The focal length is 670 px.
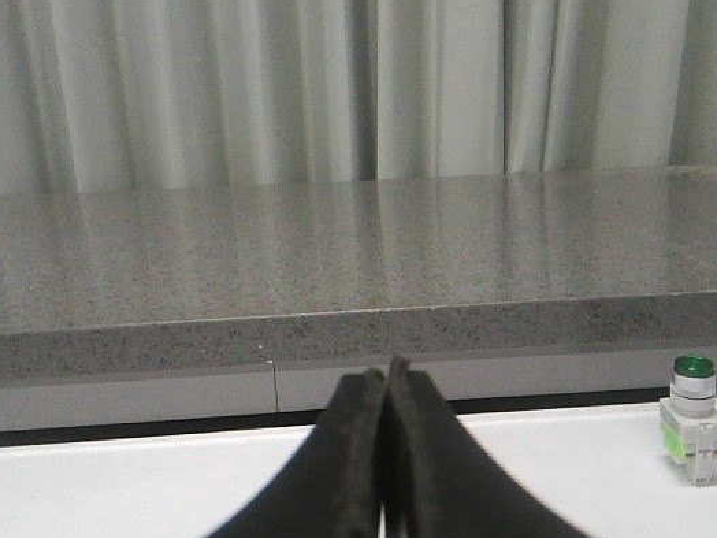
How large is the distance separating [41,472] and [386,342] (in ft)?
0.888

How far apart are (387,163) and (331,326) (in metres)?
0.642

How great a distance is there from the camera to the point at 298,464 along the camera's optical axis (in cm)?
8.7

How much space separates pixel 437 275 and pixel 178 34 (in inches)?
27.41

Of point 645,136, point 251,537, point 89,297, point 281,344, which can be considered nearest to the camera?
point 251,537

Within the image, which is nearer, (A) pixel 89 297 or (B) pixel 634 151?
(A) pixel 89 297

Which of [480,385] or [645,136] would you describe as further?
[645,136]

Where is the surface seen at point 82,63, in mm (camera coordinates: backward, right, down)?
(-1080, -434, -324)

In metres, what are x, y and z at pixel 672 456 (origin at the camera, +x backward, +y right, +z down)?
(-0.447, 0.211, 0.126)

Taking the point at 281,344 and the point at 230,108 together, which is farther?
the point at 230,108

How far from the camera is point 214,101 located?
3.693 feet

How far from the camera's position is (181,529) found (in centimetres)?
43.5

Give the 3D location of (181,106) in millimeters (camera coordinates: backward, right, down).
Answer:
(-1094, -285, -263)

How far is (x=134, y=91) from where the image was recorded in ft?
3.622

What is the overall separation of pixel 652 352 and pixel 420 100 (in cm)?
68.4

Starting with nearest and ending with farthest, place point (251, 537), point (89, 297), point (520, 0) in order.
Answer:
point (251, 537), point (89, 297), point (520, 0)

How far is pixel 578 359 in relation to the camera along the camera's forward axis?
53.9cm

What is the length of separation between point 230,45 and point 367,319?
715mm

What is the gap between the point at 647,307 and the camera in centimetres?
51.7

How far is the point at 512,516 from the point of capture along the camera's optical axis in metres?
0.073

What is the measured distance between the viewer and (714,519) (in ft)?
1.341

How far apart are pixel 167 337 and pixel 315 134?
67.0 cm

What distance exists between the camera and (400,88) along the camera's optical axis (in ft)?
3.564
